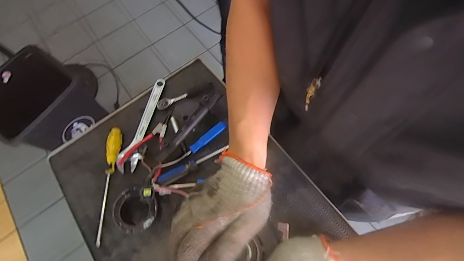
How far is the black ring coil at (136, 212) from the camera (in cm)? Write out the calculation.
Edge pixels: (134, 186), (134, 233)
Actual size across the line of sight ~ 9.8 cm
Apparent size = 233 - 186 = 47 px
Focal length ~ 250 px
Distance = focal length * actual size / apparent size = 250 * 9.8 / 47 = 52.1 cm
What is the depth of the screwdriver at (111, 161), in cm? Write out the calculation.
Edge pixels: (119, 128), (95, 243)
Actual size across the line of sight ~ 26.3 cm
Apparent size = sqrt((119 - 95)**2 + (243 - 128)**2) = 117 px
Distance = focal length * actual size / apparent size = 250 * 26.3 / 117 = 56.2 cm
